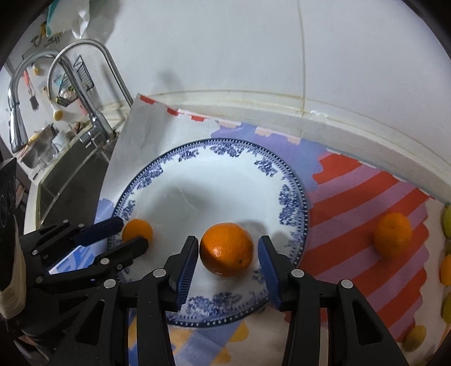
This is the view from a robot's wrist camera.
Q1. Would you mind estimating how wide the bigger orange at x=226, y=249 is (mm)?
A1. approximately 37 millimeters

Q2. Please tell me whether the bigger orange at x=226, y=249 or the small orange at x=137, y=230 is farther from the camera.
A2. the small orange

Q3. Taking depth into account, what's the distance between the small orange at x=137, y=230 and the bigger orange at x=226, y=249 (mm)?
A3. approximately 96 millimeters

